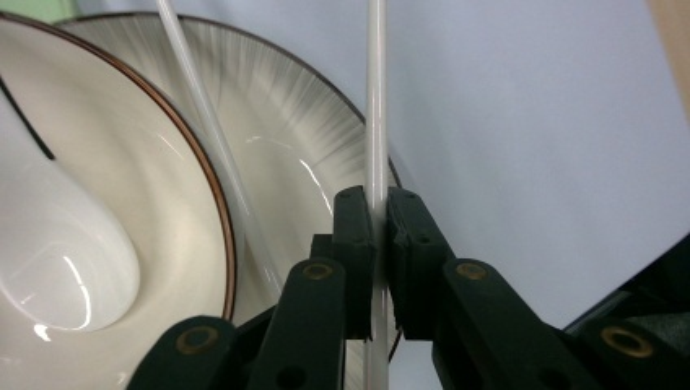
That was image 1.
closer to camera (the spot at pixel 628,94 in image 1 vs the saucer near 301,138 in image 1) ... saucer near 301,138 in image 1
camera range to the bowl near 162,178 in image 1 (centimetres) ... 13.2
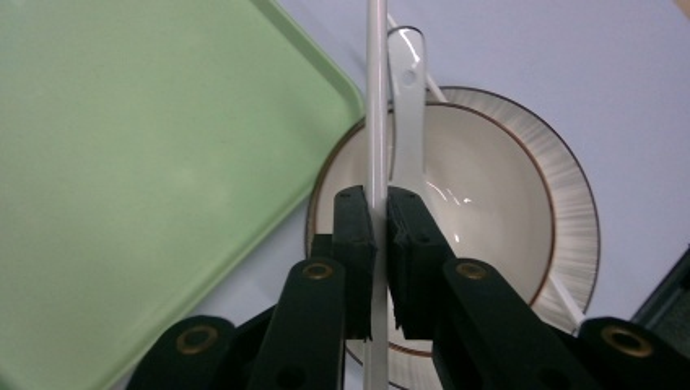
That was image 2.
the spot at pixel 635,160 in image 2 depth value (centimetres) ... 25.9
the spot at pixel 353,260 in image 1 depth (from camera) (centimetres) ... 7.6
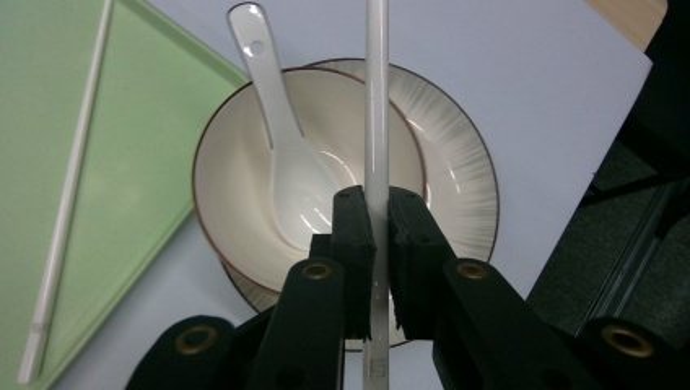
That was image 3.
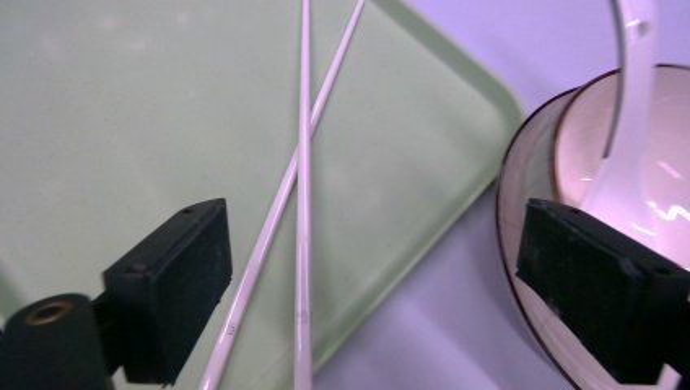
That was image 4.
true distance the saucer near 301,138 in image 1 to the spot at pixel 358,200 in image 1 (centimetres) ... 5.5
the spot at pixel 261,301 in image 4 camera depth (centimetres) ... 16.7
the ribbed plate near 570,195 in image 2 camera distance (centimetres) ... 22.3
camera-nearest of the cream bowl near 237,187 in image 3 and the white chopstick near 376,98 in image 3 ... white chopstick
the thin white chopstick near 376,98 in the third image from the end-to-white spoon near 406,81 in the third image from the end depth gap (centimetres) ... 5.5
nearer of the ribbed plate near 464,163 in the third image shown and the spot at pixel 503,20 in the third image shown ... ribbed plate near 464,163 in the third image shown
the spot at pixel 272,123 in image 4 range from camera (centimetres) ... 19.9
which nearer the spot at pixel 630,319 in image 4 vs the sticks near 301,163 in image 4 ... spot at pixel 630,319 in image 4
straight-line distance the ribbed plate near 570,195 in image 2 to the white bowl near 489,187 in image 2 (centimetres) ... 7.7
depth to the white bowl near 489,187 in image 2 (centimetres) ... 18.6
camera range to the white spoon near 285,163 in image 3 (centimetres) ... 19.7
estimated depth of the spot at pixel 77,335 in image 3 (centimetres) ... 21.0
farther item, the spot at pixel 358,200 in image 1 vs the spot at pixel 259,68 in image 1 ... spot at pixel 259,68 in image 1
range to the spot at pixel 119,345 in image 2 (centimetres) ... 20.2
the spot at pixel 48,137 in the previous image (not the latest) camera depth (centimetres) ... 22.3
